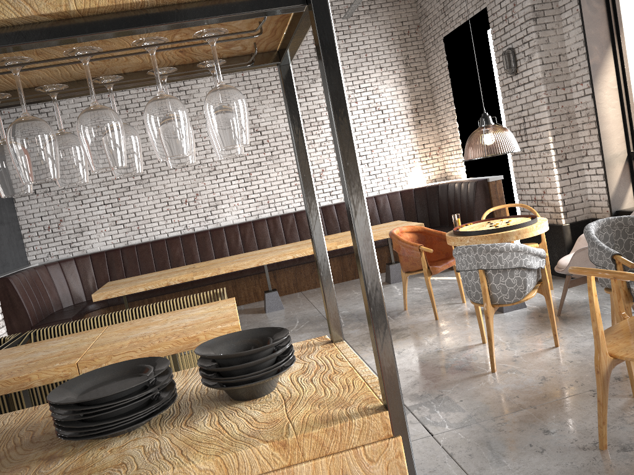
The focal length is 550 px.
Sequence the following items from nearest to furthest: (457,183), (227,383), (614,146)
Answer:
(227,383) < (614,146) < (457,183)

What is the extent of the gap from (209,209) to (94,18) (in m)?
7.75

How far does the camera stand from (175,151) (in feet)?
4.05

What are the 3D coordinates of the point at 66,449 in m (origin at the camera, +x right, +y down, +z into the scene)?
(-0.61, 0.54, 1.33)

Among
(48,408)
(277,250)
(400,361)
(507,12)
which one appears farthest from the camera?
(277,250)

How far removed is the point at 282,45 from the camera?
5.12ft

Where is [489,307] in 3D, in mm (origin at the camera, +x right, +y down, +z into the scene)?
(1217, 575, 3875)

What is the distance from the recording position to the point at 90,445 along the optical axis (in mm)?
1328

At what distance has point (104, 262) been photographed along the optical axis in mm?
8015

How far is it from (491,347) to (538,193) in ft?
9.66

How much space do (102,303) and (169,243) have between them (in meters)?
1.29

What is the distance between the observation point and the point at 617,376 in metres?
3.43

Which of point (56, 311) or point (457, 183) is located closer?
point (56, 311)

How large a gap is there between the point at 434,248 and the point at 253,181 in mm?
3881

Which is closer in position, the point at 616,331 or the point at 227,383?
the point at 227,383

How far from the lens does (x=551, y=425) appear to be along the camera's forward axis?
9.87ft

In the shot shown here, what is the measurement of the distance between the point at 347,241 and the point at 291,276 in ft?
4.81

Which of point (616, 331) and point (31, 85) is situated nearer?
point (31, 85)

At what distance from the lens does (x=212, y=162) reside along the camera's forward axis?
28.6ft

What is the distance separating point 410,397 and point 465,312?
1922mm

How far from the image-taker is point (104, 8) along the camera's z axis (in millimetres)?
1075

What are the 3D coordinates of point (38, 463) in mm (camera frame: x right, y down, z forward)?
(-651, 555, 1283)

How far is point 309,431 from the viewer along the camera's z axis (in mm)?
1178
